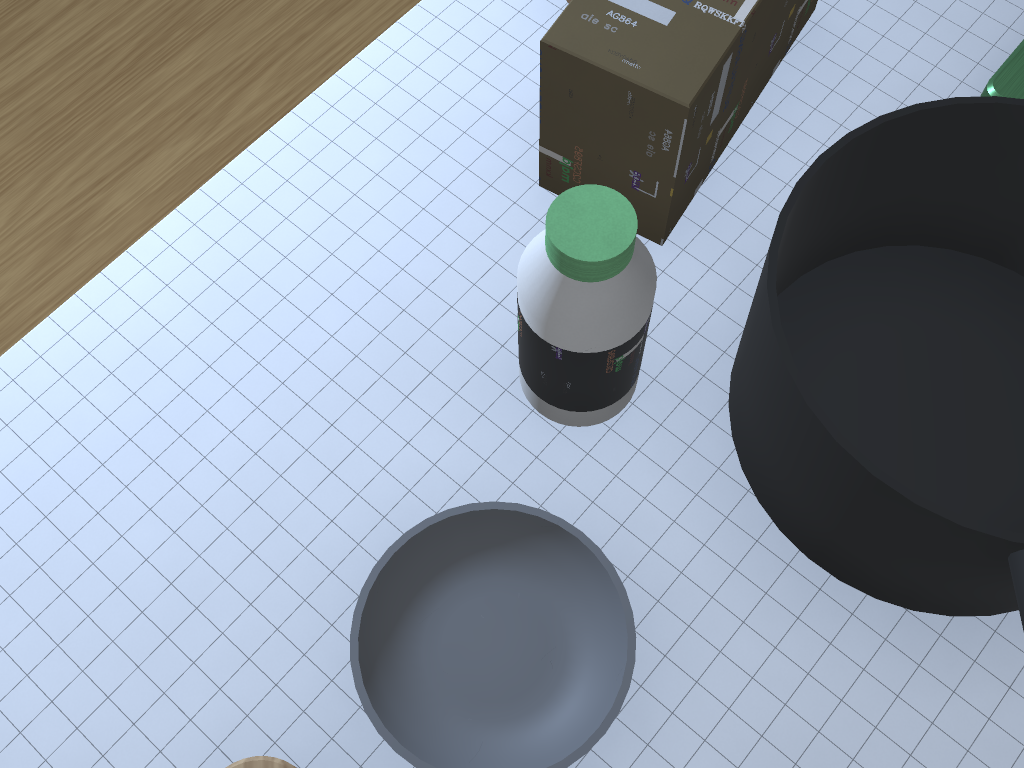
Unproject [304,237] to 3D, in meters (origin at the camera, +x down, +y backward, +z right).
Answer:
(-0.065, -0.489, -0.093)

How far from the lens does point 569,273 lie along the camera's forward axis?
36.1 cm

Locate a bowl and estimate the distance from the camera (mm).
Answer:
[492,640], 407 mm

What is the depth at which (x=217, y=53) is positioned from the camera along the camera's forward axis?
1.59 m

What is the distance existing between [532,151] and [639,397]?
0.13 meters

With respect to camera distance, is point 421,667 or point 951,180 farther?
point 951,180

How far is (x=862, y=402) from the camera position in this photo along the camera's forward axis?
446 millimetres

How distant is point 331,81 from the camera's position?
527mm

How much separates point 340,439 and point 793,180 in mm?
234

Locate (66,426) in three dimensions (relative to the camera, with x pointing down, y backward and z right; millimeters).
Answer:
(17, -451, -183)

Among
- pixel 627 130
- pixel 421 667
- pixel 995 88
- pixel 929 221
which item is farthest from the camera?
pixel 995 88

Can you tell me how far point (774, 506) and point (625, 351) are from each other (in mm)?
86

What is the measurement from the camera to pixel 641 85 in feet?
1.32

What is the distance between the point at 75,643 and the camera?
0.41 m

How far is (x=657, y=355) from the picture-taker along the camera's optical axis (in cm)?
46.1

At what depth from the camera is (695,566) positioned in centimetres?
42.2

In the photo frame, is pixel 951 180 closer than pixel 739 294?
Yes

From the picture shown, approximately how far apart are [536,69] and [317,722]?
0.31 m
